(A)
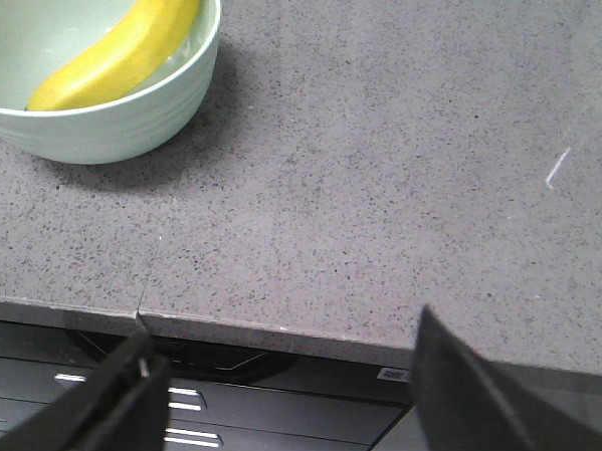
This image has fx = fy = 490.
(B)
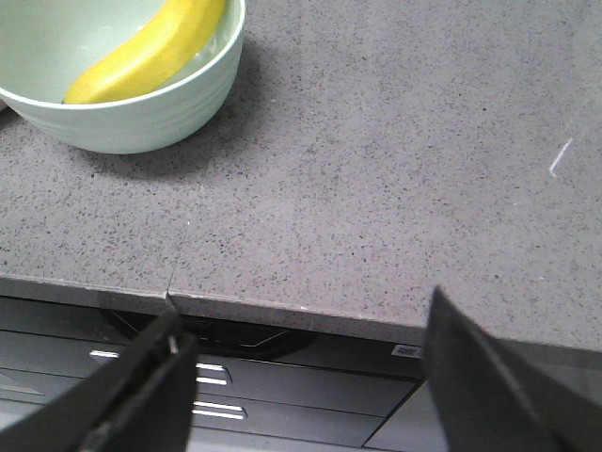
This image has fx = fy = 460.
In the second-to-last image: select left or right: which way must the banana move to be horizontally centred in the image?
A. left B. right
B
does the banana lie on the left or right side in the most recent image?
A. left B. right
A
